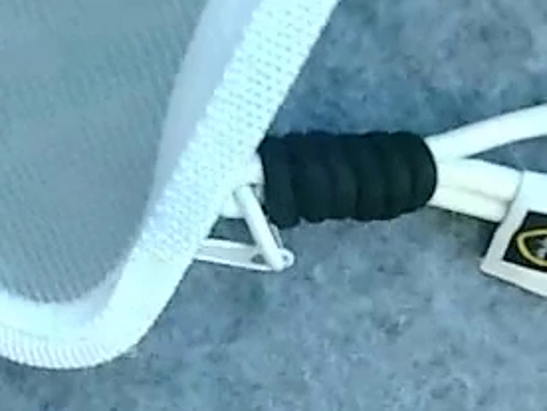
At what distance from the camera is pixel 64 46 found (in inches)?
6.79

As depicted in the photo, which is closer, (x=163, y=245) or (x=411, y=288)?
(x=163, y=245)

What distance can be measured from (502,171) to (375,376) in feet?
0.165

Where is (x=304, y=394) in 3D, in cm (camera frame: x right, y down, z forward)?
(0.7, 4.0, 18.8)

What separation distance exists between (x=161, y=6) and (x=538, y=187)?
0.081 m

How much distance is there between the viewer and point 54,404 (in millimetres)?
184

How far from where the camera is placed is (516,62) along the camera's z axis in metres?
0.183

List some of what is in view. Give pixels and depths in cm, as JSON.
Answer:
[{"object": "black bead", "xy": [345, 175], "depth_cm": 17.2}]

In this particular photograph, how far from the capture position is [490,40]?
18.2cm

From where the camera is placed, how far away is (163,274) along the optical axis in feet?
0.536

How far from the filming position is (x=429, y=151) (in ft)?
0.579

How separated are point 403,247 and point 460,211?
0.045ft

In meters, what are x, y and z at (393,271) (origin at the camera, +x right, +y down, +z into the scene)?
(0.025, 0.014, 0.186)

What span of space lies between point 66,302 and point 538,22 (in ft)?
0.359

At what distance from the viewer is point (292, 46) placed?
5.86 inches

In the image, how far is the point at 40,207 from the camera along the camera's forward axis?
17.6 centimetres
